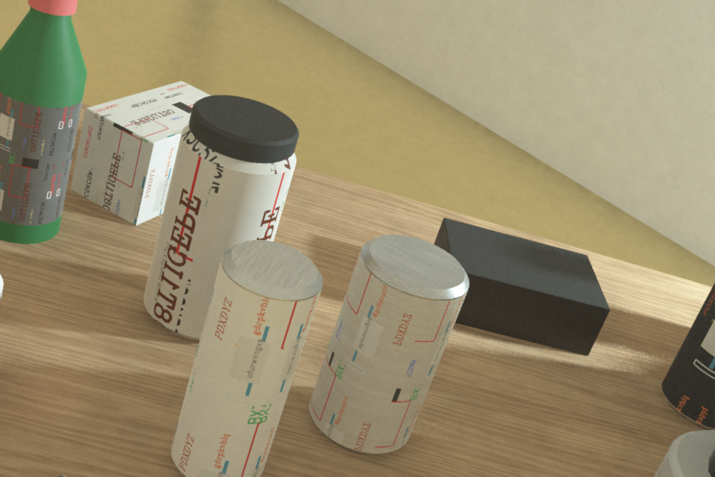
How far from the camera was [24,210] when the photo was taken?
70.9 cm

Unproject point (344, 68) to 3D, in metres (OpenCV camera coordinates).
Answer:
(-0.048, -0.622, 3.797)

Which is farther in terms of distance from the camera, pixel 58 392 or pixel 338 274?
pixel 338 274

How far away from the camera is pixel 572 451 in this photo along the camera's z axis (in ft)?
2.285

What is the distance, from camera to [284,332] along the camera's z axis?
51.8 cm

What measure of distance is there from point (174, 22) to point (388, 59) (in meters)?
0.813

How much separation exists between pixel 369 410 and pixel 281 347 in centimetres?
10.8

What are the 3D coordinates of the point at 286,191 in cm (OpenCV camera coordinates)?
(-4.5, -3.0, 65.4)

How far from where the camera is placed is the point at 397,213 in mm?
941

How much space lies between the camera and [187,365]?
0.656 meters

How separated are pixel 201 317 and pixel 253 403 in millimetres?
143

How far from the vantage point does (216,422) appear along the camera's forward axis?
1.775 ft

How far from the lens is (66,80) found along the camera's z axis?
0.674 metres

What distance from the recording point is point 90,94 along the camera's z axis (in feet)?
9.666

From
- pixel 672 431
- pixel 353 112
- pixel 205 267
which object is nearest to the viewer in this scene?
pixel 205 267

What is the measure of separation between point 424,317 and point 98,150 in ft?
1.069

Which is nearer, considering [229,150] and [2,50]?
[229,150]
